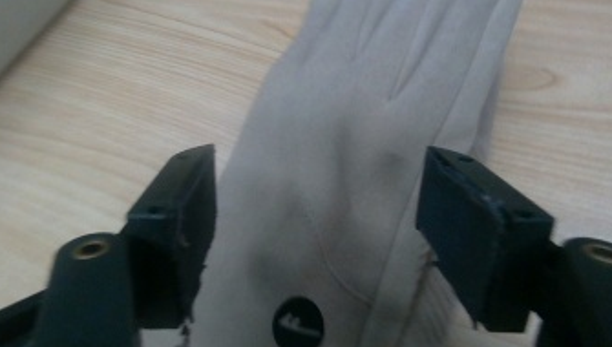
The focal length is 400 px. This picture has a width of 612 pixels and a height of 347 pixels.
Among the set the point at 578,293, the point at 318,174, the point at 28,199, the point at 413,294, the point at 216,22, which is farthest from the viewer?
the point at 216,22

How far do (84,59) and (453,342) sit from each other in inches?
8.77

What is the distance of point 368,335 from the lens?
0.331 ft

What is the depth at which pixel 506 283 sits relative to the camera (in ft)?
0.237

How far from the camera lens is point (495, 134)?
163 millimetres

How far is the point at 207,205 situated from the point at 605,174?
0.474ft

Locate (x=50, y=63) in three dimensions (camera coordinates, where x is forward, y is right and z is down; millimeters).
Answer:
(214, -146, -63)

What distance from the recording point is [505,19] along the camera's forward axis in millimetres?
131

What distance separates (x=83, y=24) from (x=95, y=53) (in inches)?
1.22

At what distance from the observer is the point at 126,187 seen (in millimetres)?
169

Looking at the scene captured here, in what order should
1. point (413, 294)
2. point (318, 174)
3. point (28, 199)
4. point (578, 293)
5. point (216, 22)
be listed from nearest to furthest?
1. point (578, 293)
2. point (413, 294)
3. point (318, 174)
4. point (28, 199)
5. point (216, 22)

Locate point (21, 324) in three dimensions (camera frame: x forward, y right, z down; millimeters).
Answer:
(60, -45, 24)

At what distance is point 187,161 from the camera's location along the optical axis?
3.50 inches

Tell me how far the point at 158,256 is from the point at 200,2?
0.198 meters

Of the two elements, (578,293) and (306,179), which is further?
(306,179)

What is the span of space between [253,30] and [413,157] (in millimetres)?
130

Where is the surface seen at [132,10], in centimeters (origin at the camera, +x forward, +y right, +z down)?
(22.9, -10.5, -9.9)

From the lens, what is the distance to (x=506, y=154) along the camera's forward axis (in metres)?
0.159

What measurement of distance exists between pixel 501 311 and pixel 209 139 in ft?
0.444

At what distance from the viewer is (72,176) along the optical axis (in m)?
0.175

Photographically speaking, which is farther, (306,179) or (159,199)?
(306,179)

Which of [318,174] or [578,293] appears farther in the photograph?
[318,174]

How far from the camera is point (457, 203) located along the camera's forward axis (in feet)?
0.269
